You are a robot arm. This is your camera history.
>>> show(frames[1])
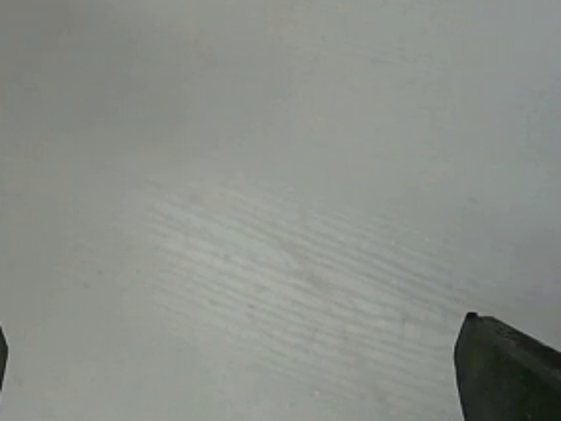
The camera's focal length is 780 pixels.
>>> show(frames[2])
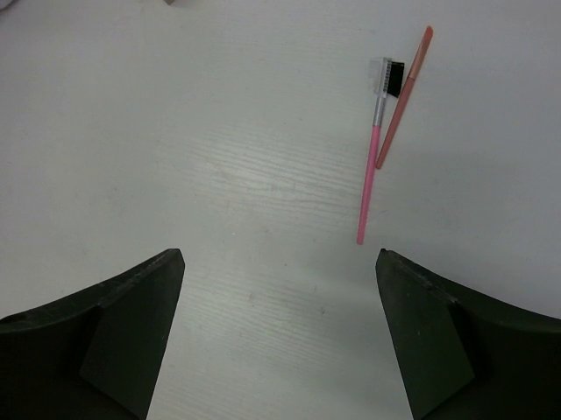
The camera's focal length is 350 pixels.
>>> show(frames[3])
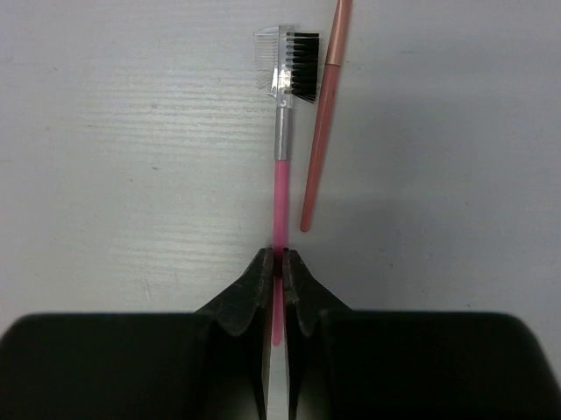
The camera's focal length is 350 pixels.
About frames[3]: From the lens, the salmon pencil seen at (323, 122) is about 13.5 cm away.
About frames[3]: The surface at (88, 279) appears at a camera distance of 15.8 cm.
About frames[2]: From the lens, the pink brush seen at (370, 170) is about 24.4 cm away.
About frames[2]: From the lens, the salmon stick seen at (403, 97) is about 24.2 cm away.
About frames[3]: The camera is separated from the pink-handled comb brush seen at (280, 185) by 14.2 cm.
